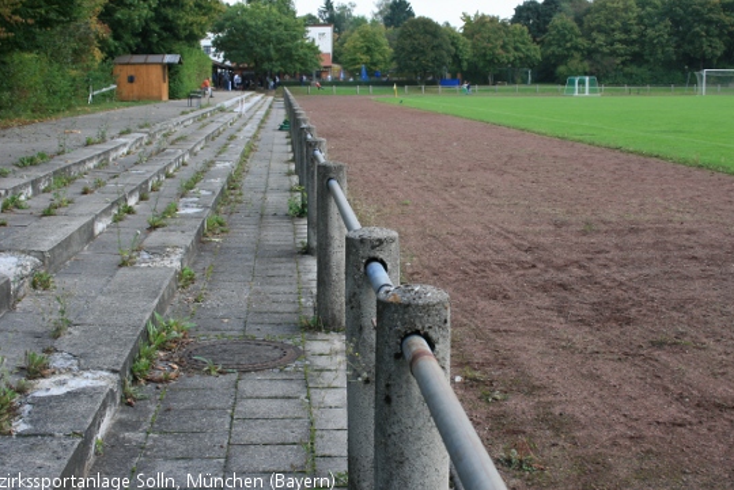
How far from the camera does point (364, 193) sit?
43.5 feet

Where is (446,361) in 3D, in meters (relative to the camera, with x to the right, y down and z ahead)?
(0.21, 0.31, 2.38)

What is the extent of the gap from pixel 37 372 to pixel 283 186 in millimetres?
8916

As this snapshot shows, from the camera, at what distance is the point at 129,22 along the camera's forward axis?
42.6 meters

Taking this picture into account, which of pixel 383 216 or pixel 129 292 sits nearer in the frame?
pixel 129 292

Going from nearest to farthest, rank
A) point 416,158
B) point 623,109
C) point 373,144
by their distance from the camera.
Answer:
point 416,158 < point 373,144 < point 623,109

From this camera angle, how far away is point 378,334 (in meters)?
2.50

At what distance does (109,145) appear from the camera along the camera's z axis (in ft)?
42.7

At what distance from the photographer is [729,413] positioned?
14.9 ft

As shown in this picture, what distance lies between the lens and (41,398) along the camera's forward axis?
3865 mm

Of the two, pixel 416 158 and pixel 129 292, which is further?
pixel 416 158

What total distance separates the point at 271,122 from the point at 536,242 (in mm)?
22840

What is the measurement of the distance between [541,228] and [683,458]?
602 cm

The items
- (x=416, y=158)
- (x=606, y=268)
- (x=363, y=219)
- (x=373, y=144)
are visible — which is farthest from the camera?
(x=373, y=144)

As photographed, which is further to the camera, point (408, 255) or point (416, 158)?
point (416, 158)

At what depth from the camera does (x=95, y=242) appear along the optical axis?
7445mm

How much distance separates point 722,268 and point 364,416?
18.1ft

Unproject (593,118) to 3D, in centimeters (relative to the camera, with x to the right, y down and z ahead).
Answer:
(866, -484, 3405)

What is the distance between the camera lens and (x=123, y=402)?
14.2 ft

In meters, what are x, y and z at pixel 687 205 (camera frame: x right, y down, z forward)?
(4.16, -0.51, 11.54)

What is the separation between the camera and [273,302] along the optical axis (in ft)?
21.1

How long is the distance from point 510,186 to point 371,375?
1072 centimetres

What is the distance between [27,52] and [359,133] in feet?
32.2
